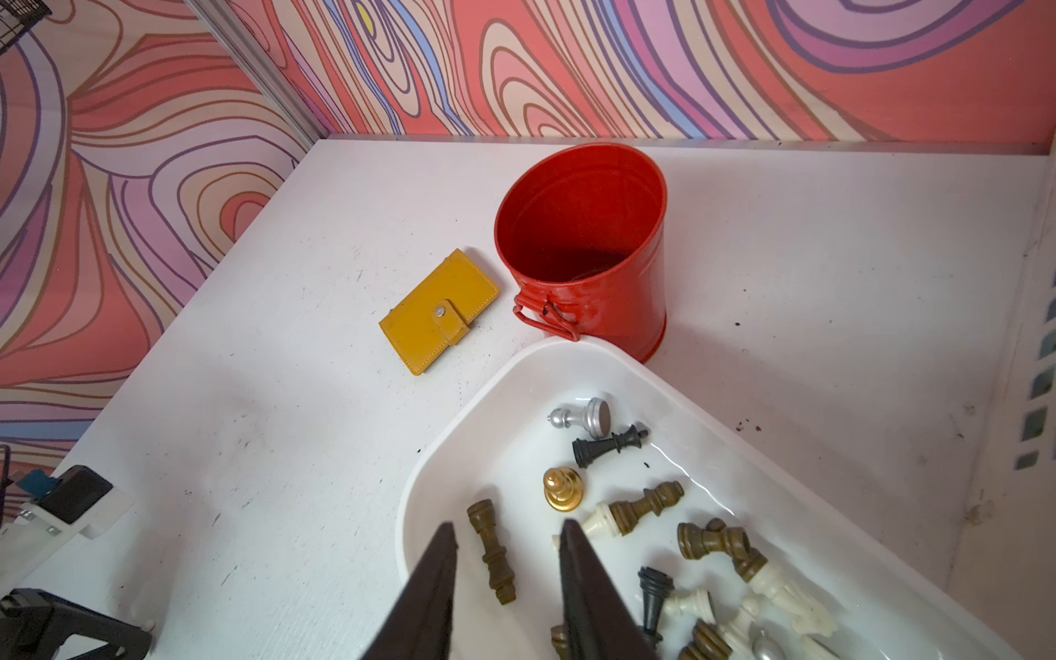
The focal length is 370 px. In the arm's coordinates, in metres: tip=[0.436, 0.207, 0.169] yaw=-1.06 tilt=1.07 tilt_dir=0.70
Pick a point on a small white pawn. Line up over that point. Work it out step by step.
Small white pawn: pixel (691, 603)
Spot straight below the gripper: (597, 565)
Gap right in the image ≈ 0.048 m
Gap up in the image ≈ -0.017 m
Image right, in the arm's axes = (cos(yaw), sin(yaw)) = (cos(-1.06), sin(-1.06)) = (0.489, -0.872)
Image up, in the arm's axes = (-sin(yaw), cos(yaw)) = (0.872, 0.489)
Move = gap right × image right + gap up × image up = 0.048 × (0.489, -0.872) + (-0.017) × (0.872, 0.489) = (0.009, -0.050) m
New position = tip + move = (0.436, 0.207) + (0.009, -0.050) = (0.445, 0.157) m
Distance to move = √(0.009² + (-0.050)²) = 0.051 m
Lined up to begin with (within 0.02 m)? 0.051 ≥ 0.02, so no
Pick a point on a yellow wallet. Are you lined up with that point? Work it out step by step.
Yellow wallet: pixel (427, 324)
Spot straight below the gripper: (597, 565)
Gap right in the image ≈ -0.133 m
Gap up in the image ≈ 0.181 m
Image right, in the arm's axes = (cos(yaw), sin(yaw)) = (cos(-1.06), sin(-1.06)) = (0.489, -0.872)
Image up, in the arm's axes = (-sin(yaw), cos(yaw)) = (0.872, 0.489)
Move = gap right × image right + gap up × image up = -0.133 × (0.489, -0.872) + 0.181 × (0.872, 0.489) = (0.093, 0.204) m
New position = tip + move = (0.436, 0.207) + (0.093, 0.204) = (0.529, 0.411) m
Distance to move = √(0.093² + 0.204²) = 0.224 m
Lined up (within 0.02 m)? 0.224 ≥ 0.02, so no
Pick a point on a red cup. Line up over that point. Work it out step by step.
Red cup: pixel (581, 214)
Spot straight below the gripper: (597, 565)
Gap right in the image ≈ 0.023 m (as if seen from straight overhead; perspective puts the point's pixel left of the landing spot)
Gap up in the image ≈ 0.190 m
Image right, in the arm's axes = (cos(yaw), sin(yaw)) = (cos(-1.06), sin(-1.06)) = (0.489, -0.872)
Image up, in the arm's axes = (-sin(yaw), cos(yaw)) = (0.872, 0.489)
Move = gap right × image right + gap up × image up = 0.023 × (0.489, -0.872) + 0.190 × (0.872, 0.489) = (0.177, 0.073) m
New position = tip + move = (0.436, 0.207) + (0.177, 0.073) = (0.613, 0.280) m
Distance to move = √(0.177² + 0.073²) = 0.191 m
Lined up to begin with (within 0.02 m)? 0.191 ≥ 0.02, so no
